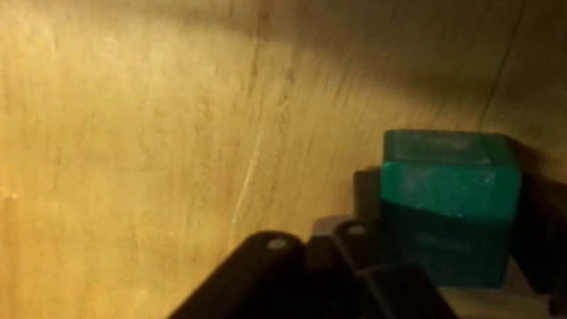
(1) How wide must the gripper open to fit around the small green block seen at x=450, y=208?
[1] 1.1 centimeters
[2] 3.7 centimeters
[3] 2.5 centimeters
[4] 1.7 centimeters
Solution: 2
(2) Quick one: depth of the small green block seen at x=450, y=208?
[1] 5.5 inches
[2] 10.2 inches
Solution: 1
